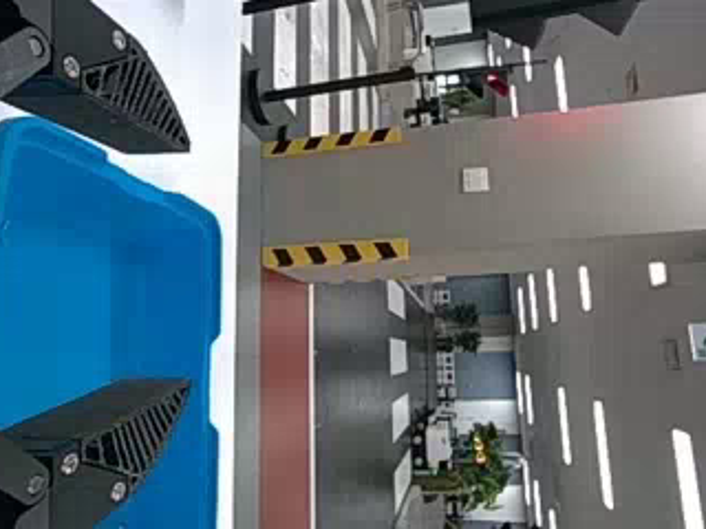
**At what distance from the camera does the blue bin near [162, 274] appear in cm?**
46 cm.

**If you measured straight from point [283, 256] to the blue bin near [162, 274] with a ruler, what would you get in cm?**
217 cm.

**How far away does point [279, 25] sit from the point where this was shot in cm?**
316 cm.

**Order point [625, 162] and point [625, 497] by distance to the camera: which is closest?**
Point [625, 162].

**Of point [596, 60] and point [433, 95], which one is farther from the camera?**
Point [433, 95].

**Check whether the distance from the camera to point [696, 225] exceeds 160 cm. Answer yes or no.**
Yes.

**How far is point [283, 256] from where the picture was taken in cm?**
262 cm.

